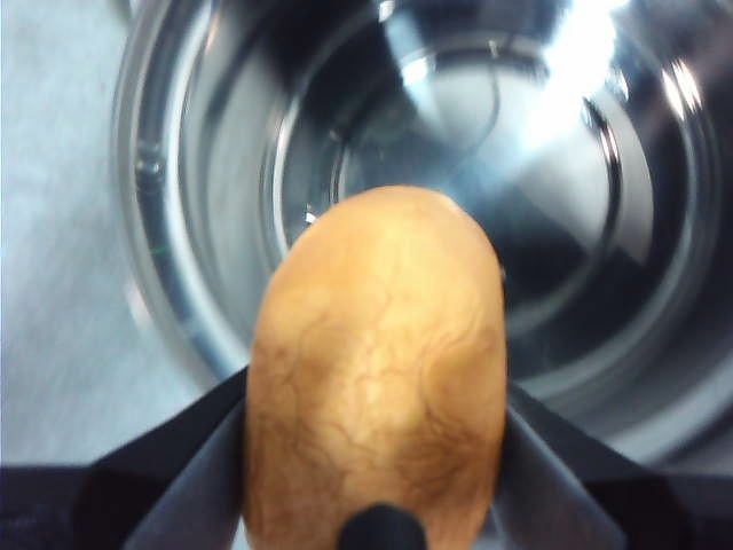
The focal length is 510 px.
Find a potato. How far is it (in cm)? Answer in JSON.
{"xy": [378, 383], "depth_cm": 8.5}
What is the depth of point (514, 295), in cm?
27.2
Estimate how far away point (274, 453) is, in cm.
9.0
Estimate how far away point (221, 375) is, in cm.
19.1
